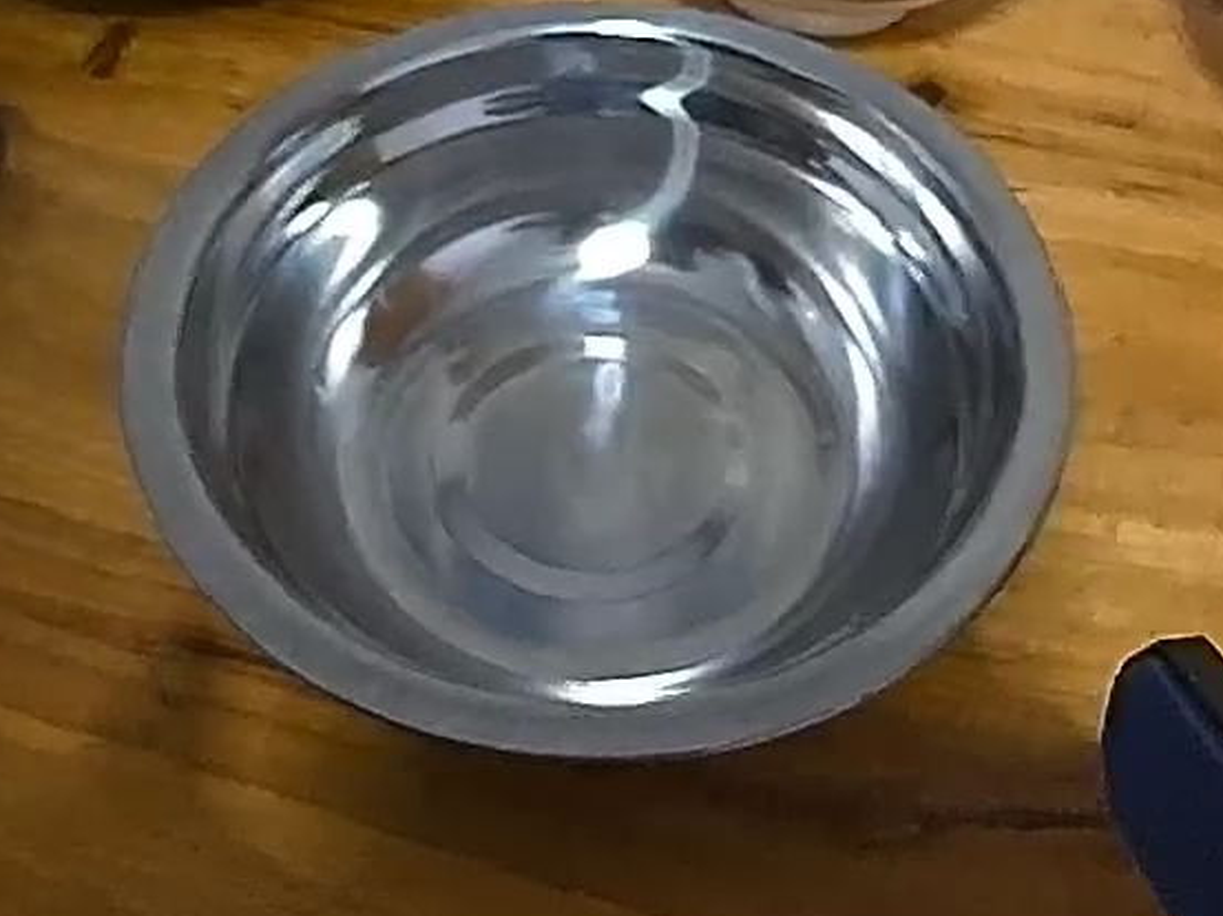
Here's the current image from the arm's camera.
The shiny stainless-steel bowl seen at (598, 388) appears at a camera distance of 21.8 centimeters.
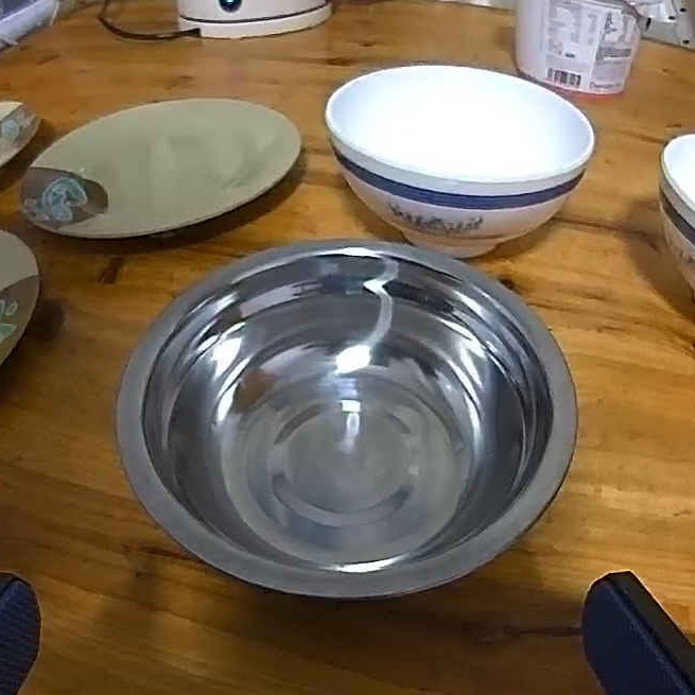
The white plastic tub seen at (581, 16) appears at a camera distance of 35.9 centimeters.
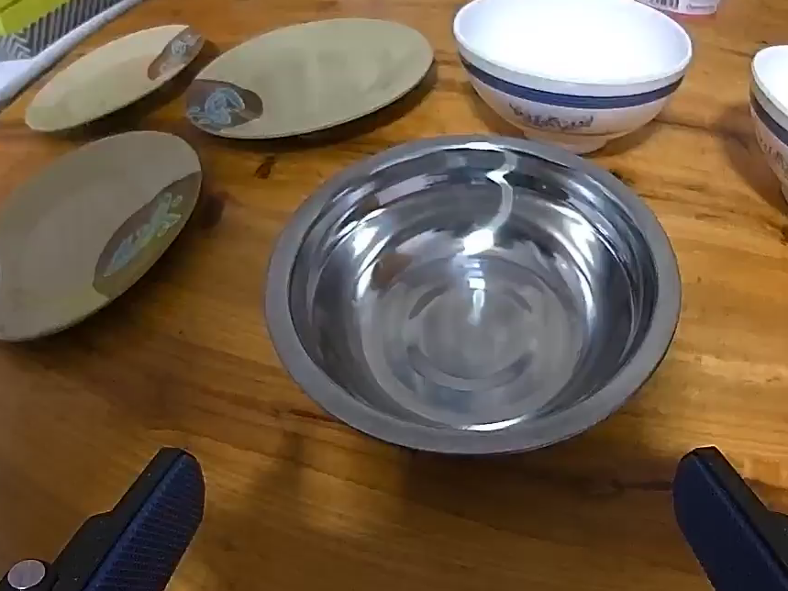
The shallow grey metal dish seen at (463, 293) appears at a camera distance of 21.2 centimeters.
